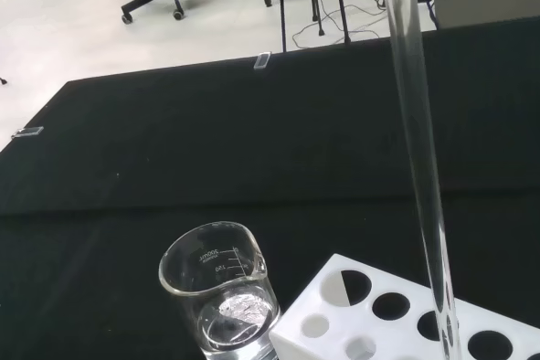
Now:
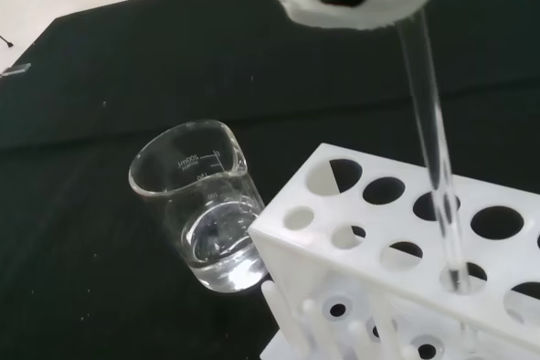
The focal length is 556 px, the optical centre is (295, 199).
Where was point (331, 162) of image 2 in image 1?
[342, 272]
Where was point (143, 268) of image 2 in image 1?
[156, 347]
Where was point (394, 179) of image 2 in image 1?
[400, 295]
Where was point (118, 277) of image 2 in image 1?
[131, 355]
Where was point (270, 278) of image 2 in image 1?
out of view
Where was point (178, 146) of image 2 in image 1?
[202, 241]
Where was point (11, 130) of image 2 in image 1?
[24, 194]
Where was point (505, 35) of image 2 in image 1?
[491, 143]
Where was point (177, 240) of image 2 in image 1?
[196, 330]
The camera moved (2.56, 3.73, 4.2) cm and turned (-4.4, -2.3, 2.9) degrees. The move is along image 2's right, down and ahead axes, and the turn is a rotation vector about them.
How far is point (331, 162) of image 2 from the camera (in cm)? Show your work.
In image 1: (342, 272)
Lens distortion: small
With the camera's turn undone = (342, 272) rotated by (4.4, 2.3, -2.9) degrees = (367, 226)
Parallax in y = 226 - 162 = 64 px
Pixels from centre = 226 - 199 = 27 px
Depth = (focal length · move down - pixels from centre · move ahead) / parallax = (556 · 3.73 - 27 · 4.2) / 64 = (2073.88 - 113.4) / 64 = 1960.48 / 64 = 30.6 cm
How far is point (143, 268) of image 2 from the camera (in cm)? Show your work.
In image 1: (156, 347)
Lens distortion: small
With the camera's turn undone = (156, 347) rotated by (4.4, 2.3, -2.9) degrees = (188, 307)
Parallax in x = 188 - 143 = 45 px
Pixels from centre = 188 - 295 = -107 px
Depth = (focal length · move right - pixels from centre · move ahead) / parallax = (556 · 2.56 - (-107) · 4.2) / 45 = (1423.36 - (-449.4)) / 45 = 1872.76 / 45 = 41.6 cm
